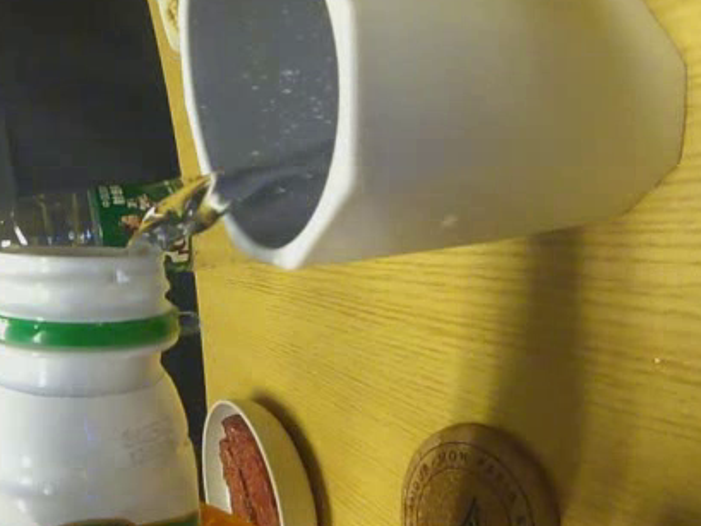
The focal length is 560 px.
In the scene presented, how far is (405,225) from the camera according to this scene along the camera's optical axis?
9.9cm

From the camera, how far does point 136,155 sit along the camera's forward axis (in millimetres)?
668

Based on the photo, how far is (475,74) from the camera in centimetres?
8.7

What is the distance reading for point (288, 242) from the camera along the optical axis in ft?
0.347

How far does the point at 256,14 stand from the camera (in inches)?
4.84

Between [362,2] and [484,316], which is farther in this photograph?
[484,316]

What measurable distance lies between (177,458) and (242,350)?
1.280 feet

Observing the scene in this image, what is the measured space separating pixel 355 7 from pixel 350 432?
297 mm

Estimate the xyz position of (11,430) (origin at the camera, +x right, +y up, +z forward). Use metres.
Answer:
(-0.056, -0.034, 0.080)

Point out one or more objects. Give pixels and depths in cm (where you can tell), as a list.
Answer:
- round cork coaster (480, 520): 22.0 cm
- white cup (439, 100): 8.5 cm
- worktop (695, 331)

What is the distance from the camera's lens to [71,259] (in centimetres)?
8.6

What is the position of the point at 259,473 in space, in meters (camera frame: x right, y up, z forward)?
(-0.059, -0.187, 0.413)

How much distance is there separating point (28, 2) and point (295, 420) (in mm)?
708

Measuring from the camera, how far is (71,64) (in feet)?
2.096

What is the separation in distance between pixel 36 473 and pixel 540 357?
0.556 feet

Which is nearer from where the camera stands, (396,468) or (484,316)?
(484,316)

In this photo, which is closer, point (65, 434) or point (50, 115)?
point (65, 434)

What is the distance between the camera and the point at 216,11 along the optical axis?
0.125 m
